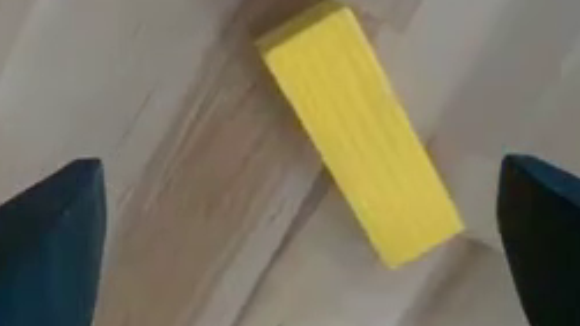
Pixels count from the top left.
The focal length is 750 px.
Does a 0.057 m opening suffice to grasp the small yellow block across its width?
yes

How far off is the small yellow block from whoever took this picture? (Unit: m)
0.179 m

